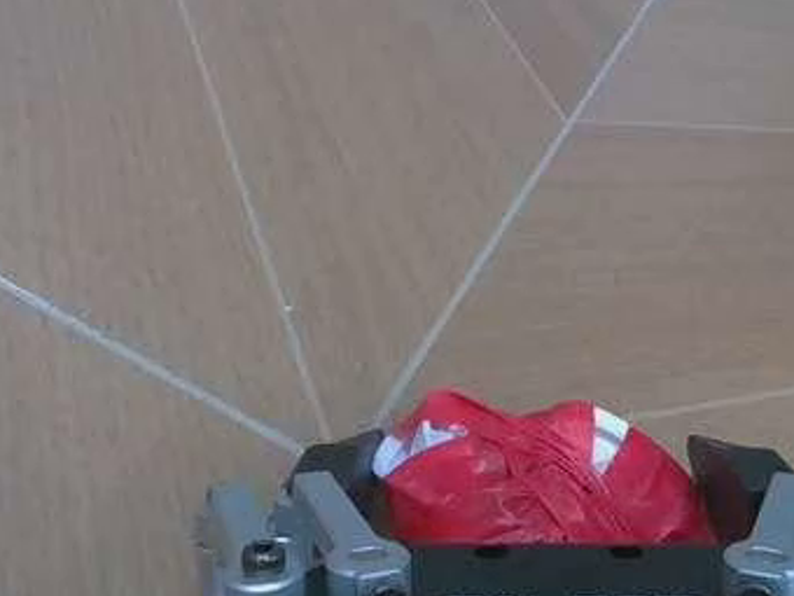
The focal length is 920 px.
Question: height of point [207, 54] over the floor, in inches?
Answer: 0.0 in

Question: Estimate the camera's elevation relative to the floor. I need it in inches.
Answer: 7.4 in

